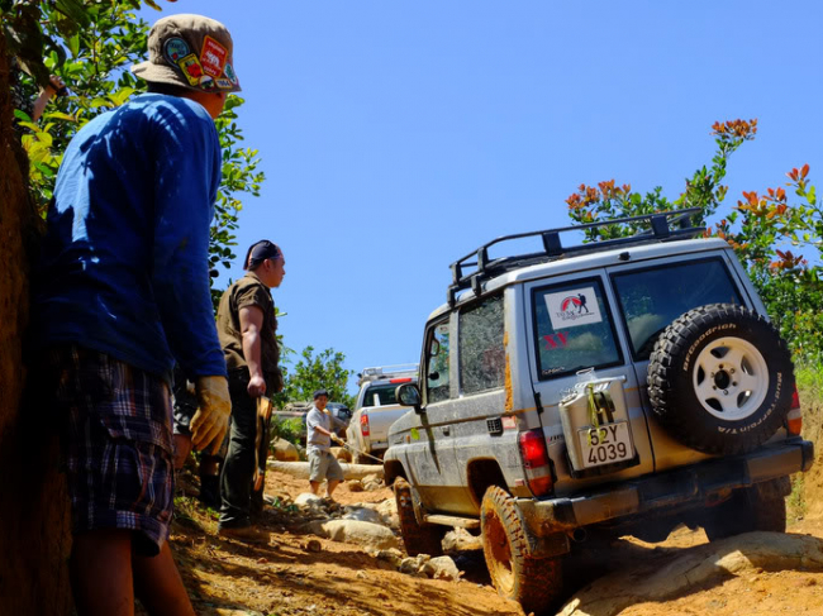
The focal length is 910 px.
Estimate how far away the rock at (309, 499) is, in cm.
970.3
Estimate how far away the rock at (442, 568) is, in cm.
670.7
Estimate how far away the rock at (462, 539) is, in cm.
803.9
